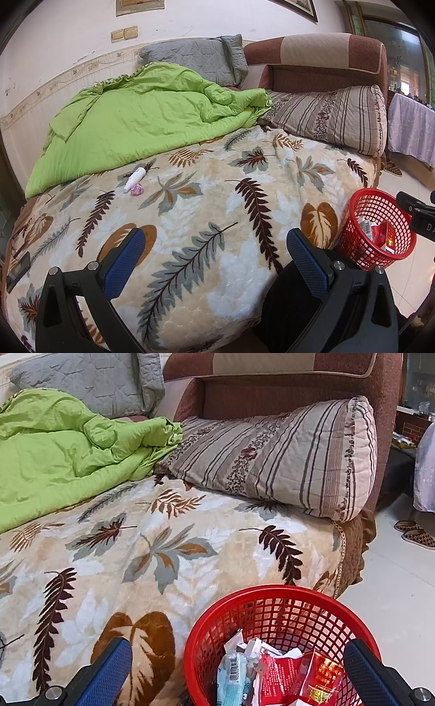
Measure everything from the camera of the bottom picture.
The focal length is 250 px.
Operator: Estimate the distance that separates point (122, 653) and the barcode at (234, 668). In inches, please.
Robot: 6.6 in
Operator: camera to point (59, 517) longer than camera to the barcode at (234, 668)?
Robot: yes
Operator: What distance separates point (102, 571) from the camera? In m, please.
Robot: 0.352 m
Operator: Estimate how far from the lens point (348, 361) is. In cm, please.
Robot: 44.9 cm
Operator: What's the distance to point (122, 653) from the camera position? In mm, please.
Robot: 97 mm
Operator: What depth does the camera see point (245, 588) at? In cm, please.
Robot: 30.3 cm
